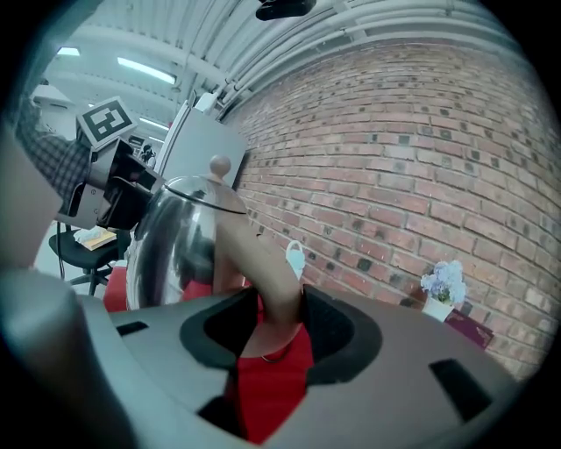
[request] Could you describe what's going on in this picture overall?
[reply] A gripper is at a shiny metal kettle with a pale handle, above a red surface. A brick wall rises on the right with pale flowers in front of it. On the left there is another gripper with a black-and-white square marker, a dark office chair and bright ceiling lights.
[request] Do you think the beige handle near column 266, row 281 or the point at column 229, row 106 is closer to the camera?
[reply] the beige handle near column 266, row 281
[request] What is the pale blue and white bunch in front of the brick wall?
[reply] It looks like a small bunch of flowers in a white holder.
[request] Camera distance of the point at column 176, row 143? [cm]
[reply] Looks like 60.7 centimetres.
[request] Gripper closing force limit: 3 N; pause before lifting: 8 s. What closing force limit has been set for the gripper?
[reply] 3 N
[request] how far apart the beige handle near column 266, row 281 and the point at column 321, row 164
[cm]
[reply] Roughly 58.5 centimetres in a straight line.
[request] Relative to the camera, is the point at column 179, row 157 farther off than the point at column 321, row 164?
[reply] yes
